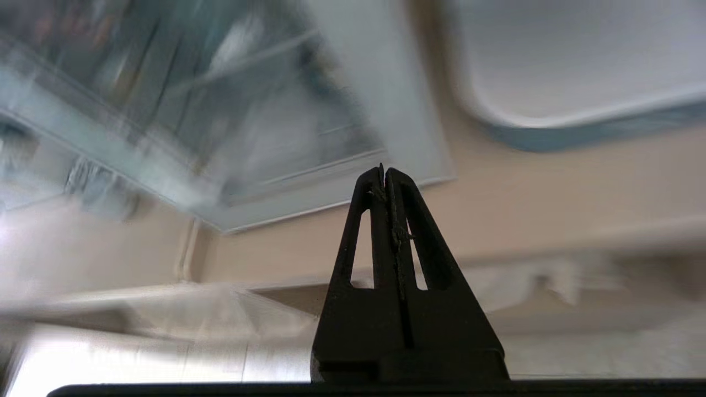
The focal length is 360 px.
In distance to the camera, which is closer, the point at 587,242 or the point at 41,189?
the point at 587,242

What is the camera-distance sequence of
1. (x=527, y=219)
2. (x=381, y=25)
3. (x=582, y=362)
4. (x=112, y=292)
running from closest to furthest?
(x=381, y=25) < (x=527, y=219) < (x=112, y=292) < (x=582, y=362)

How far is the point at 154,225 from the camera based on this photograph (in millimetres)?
703

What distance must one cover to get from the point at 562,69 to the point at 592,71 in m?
0.04

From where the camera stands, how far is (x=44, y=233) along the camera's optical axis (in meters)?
0.86

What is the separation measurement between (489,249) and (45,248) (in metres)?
0.97

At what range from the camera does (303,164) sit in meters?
0.54

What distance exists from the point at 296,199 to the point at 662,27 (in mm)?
545

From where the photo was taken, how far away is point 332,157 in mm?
522

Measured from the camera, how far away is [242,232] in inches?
23.55

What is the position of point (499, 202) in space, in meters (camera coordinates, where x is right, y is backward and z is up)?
(0.183, -0.454, -0.004)

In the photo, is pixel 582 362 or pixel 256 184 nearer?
pixel 256 184

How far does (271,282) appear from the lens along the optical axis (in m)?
0.54

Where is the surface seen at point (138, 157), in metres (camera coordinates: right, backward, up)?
(-0.283, -0.463, 0.054)

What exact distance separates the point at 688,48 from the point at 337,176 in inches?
18.39

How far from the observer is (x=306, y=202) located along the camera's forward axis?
54.4 centimetres

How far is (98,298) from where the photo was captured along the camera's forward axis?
673 millimetres

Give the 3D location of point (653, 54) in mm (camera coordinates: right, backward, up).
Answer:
(380, -454, 184)

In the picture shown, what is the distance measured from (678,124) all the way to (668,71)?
0.09 meters

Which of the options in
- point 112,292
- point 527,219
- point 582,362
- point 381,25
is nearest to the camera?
point 381,25

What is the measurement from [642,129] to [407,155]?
265 mm

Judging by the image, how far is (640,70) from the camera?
45.1 cm

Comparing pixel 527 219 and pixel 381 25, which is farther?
pixel 527 219
